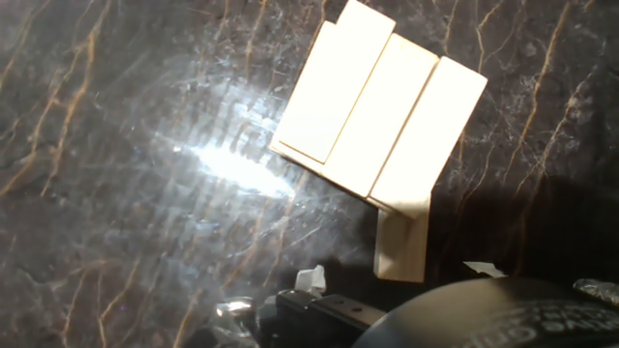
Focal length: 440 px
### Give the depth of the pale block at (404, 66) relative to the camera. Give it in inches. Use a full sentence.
In camera coordinates, the pale block at (404, 66) has a depth of 8.2 in.

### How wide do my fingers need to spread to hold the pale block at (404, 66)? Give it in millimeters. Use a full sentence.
The pale block at (404, 66) is roughly 25 mm across.

